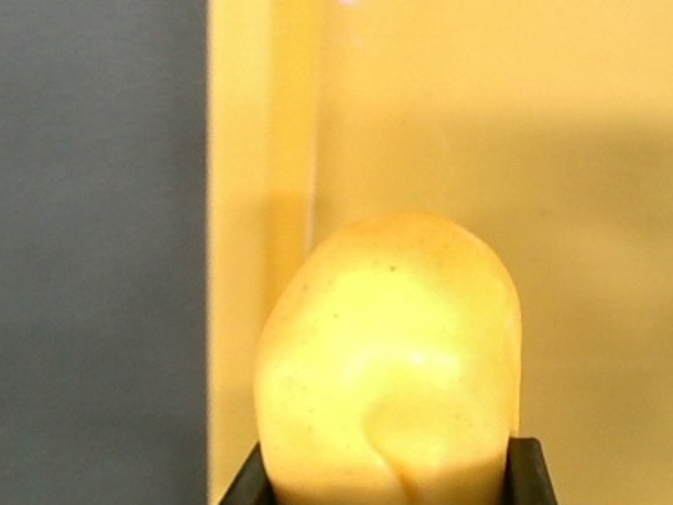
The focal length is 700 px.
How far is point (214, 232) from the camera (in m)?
0.181
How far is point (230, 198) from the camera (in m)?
0.178
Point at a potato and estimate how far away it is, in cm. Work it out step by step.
Position in the image: (388, 406)
Edge pixels: (256, 403), (517, 427)
Span in the image = sqrt((517 - 256)^2 + (427 - 403)^2) = 262 px
Real span: about 5.4 cm
Distance from the camera = focal length * real span / span in the image = 700 * 5.4 / 262 = 14.4 cm
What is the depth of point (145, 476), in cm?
24.0
